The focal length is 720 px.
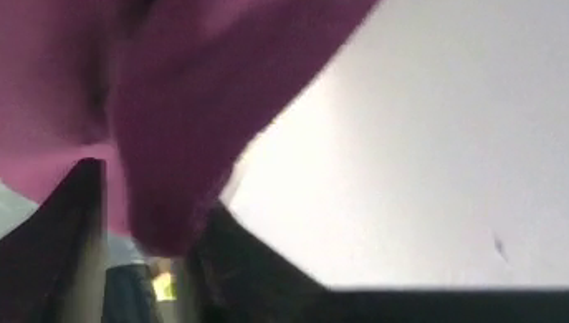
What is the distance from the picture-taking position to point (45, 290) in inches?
3.08

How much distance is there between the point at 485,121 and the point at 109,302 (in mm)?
469

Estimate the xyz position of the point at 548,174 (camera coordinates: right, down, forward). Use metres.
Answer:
(0.077, 0.003, 0.232)

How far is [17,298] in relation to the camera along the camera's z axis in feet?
0.25

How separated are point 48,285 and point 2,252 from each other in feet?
0.05

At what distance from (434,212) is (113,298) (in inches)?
16.43

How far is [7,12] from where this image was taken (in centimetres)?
15.7

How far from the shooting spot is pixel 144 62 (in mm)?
134

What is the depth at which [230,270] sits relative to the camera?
0.09 metres

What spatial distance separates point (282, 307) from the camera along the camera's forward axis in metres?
0.08

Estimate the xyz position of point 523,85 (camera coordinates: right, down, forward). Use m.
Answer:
(0.071, -0.024, 0.232)

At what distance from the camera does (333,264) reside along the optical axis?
1.378 ft

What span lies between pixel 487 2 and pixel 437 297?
21.5 centimetres

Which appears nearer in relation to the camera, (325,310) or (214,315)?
(325,310)

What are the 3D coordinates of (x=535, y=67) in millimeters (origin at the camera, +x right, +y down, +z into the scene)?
(72, -28, 224)

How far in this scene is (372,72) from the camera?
0.32 m

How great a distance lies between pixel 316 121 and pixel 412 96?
0.11 m

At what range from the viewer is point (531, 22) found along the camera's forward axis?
22.1 centimetres

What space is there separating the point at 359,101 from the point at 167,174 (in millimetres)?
215
